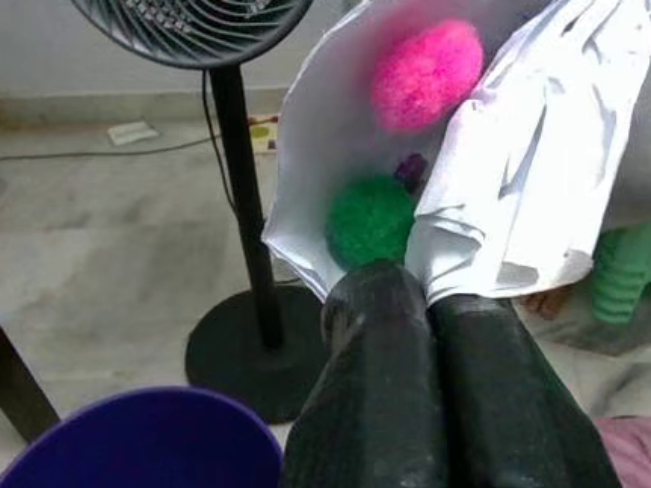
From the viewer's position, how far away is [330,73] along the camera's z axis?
99mm

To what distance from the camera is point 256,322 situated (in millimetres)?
1058

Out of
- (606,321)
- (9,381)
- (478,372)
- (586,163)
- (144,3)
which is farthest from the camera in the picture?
(606,321)

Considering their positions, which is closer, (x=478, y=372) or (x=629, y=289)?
(x=478, y=372)

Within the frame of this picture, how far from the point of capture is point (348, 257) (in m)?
0.111

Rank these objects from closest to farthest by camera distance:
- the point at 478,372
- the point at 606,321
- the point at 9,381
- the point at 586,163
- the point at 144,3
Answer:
the point at 478,372 → the point at 586,163 → the point at 144,3 → the point at 9,381 → the point at 606,321

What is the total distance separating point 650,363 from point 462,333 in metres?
1.006

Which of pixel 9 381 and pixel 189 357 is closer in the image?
pixel 9 381

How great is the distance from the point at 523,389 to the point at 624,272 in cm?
98.2

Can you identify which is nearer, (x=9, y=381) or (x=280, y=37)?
(x=280, y=37)

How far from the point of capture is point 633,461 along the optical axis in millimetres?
345

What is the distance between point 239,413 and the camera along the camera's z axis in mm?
608

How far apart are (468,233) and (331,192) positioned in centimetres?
3.0

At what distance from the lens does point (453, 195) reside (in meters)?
0.091

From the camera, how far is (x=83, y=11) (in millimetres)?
591

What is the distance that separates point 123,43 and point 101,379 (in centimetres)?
60.4

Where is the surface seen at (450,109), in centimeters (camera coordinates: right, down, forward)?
(2.1, -2.2, 10.3)

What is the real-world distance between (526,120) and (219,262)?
3.754ft

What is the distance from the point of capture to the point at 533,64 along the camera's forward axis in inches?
3.96

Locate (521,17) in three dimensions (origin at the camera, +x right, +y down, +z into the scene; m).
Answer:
(0.034, -0.039, 0.107)

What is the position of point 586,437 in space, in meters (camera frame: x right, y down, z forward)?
(0.027, 0.020, 0.061)

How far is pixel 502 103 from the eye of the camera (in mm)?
98

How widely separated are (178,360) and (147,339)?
3.15 inches
